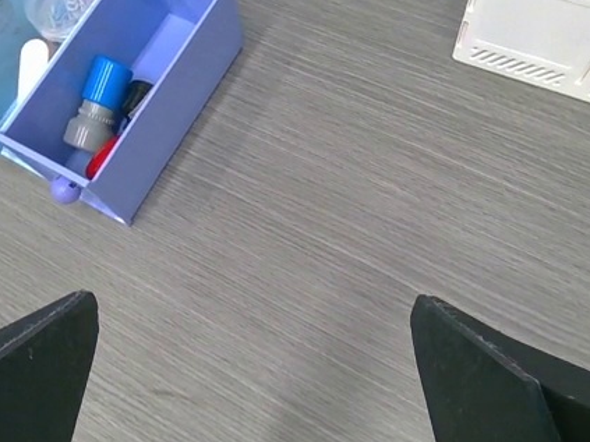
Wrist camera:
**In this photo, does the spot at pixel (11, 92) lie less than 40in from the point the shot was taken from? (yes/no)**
Yes.

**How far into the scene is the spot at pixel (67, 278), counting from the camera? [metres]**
Approx. 0.370m.

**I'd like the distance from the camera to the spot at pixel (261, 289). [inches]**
Approx. 14.0in.

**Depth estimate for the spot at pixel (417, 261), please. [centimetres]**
Approx. 35.4cm.

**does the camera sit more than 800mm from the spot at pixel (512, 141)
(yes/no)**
No.

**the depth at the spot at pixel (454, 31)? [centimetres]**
Approx. 41.1cm.

